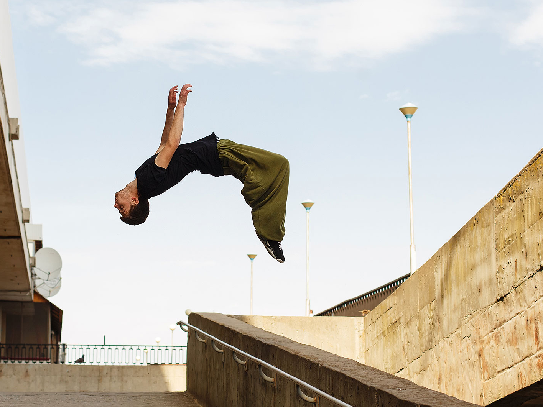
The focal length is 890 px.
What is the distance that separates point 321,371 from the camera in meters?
5.56

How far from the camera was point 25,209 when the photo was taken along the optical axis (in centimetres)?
2589

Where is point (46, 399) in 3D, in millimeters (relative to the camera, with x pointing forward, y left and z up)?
(9314, 2361, -2061)

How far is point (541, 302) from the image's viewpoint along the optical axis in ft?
28.6

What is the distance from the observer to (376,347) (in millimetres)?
15461

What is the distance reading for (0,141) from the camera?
1817cm

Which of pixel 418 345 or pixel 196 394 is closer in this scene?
pixel 196 394

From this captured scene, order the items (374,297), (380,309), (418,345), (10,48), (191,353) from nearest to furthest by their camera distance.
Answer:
1. (191,353)
2. (418,345)
3. (380,309)
4. (10,48)
5. (374,297)

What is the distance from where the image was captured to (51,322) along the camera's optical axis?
5012 cm

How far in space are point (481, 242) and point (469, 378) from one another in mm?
1594

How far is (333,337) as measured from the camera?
55.2 ft

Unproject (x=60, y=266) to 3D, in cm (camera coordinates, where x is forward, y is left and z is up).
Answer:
(3674, 872, -261)

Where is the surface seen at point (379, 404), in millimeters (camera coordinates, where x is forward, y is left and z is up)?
(4666, -556, -1040)

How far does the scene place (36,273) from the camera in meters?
36.0

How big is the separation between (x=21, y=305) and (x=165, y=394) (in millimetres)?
34778

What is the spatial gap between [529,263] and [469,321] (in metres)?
1.82

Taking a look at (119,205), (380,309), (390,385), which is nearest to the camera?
(390,385)

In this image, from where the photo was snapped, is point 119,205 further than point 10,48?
No

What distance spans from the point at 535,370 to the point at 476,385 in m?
1.67

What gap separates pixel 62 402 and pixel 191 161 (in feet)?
12.5

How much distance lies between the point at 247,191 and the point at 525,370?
3894 mm

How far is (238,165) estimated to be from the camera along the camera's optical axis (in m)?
6.72
